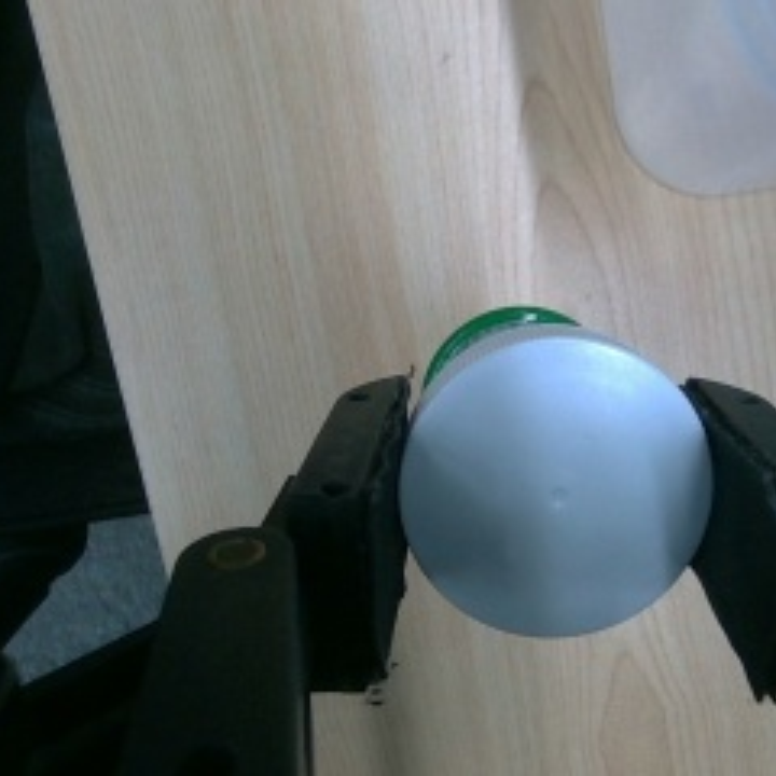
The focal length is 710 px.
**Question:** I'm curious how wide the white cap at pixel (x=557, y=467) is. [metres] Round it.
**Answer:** Around 0.04 m, I'd say.

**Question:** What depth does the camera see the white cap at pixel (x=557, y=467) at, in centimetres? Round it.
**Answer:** About 8 cm.

